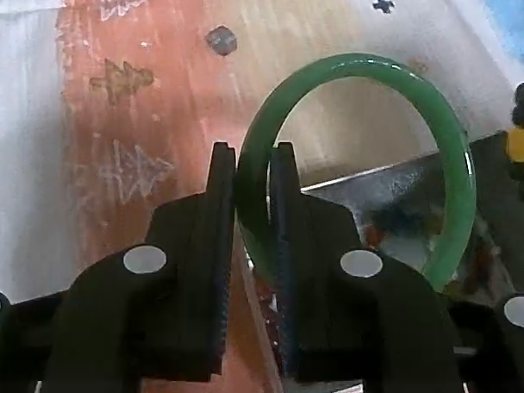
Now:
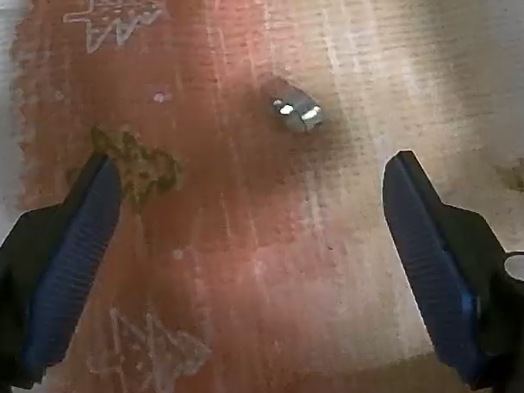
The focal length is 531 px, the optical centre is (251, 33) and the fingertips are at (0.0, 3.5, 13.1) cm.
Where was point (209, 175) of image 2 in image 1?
[174, 77]
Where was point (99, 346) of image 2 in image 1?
[106, 161]
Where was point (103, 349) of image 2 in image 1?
[109, 163]
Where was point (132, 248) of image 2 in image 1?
[128, 114]
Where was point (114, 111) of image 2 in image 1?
[117, 51]
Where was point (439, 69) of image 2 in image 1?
[313, 19]
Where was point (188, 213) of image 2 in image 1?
[161, 95]
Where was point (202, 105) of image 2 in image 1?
[169, 46]
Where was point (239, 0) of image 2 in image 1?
out of view
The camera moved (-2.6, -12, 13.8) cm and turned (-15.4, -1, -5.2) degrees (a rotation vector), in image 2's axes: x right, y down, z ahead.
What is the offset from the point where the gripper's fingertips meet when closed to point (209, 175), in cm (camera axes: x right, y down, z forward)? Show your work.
Same point in image 1: (174, 77)
Lens distortion: small
With the camera's turn undone = (174, 77) rotated by (15.4, 1, 5.2) degrees = (185, -74)
Parallax in y = -74 − 175 = -249 px
Pixels from centre = -74 − 33 = -107 px
Depth = (focal length × move down − pixels from centre × move ahead) ÷ parallax = (531 × (-12) − (-107) × 13.8) ÷ (-249) = (-6372 − (-1476.6)) ÷ (-249) = -4895.4 ÷ (-249) = 19.7 cm
Right of the camera ≈ -1.6 cm
Down from the camera ≈ 5.4 cm
Offset = (right, down, depth) − fingertips = (-1.6, 5.4, 19.7) − (0.0, 3.5, 13.1) = (-1.6, 1.9, 6.6) cm
Would the fingertips close on that exact spot? no
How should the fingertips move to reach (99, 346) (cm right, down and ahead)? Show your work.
Same point in image 1: (106, 161)
Lens distortion: too large to triangulate
Depth ≈ 15.9 cm
Right of the camera ≈ -5.4 cm
Down from the camera ≈ 11.1 cm
Offset = (right, down, depth) − fingertips = (-5.4, 11.1, 15.9) − (0.0, 3.5, 13.1) = (-5.4, 7.6, 2.8) cm
Would the fingertips close on that exact spot? no
